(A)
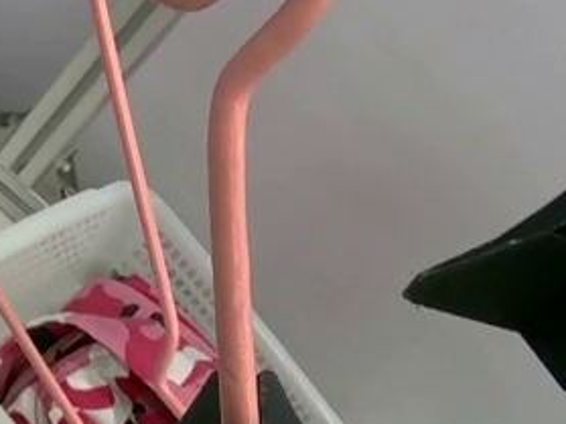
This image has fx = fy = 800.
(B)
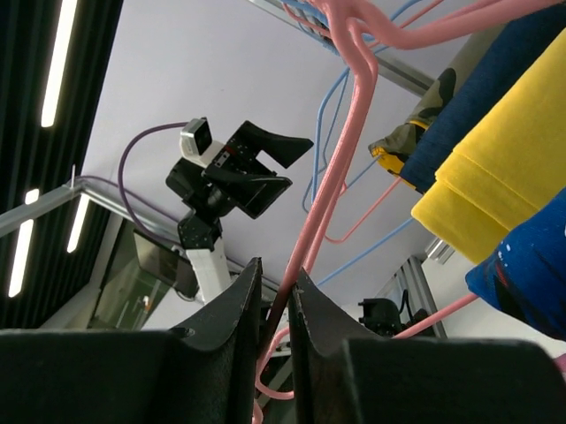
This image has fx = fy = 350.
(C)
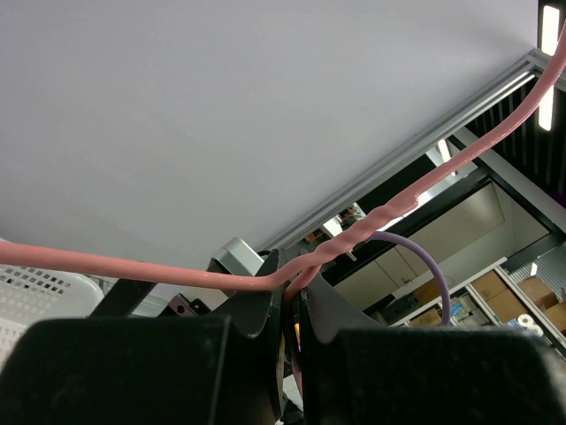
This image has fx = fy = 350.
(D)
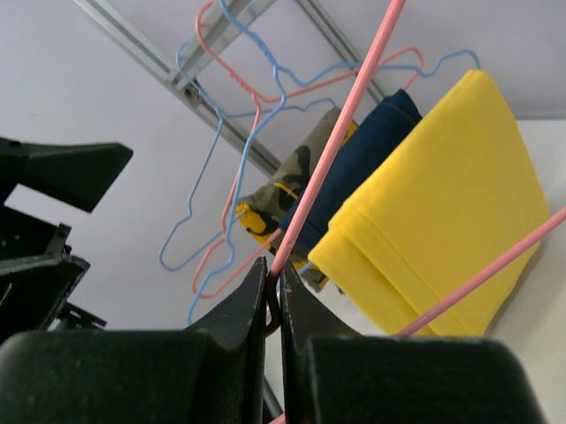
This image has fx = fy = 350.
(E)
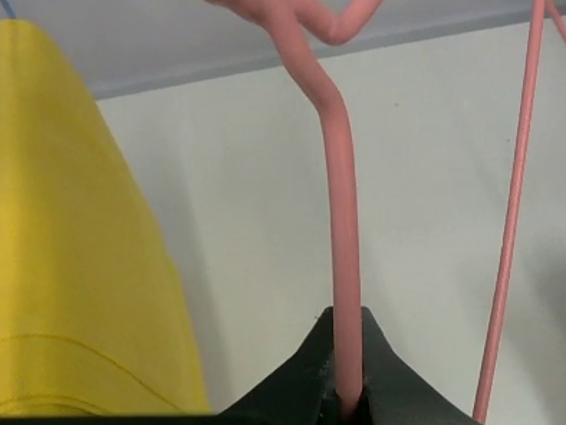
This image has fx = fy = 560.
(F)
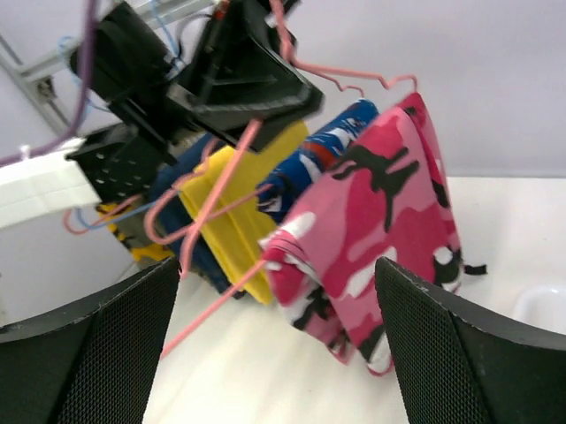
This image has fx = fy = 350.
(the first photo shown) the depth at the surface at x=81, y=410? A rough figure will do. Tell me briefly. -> That's 19 inches.
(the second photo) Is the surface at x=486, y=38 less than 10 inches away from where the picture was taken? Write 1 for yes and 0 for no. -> 0
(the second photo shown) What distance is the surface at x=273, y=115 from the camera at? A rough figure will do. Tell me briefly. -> 32 inches.
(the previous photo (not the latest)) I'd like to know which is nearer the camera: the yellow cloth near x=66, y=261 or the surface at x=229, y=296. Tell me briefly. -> The yellow cloth near x=66, y=261 is closest.
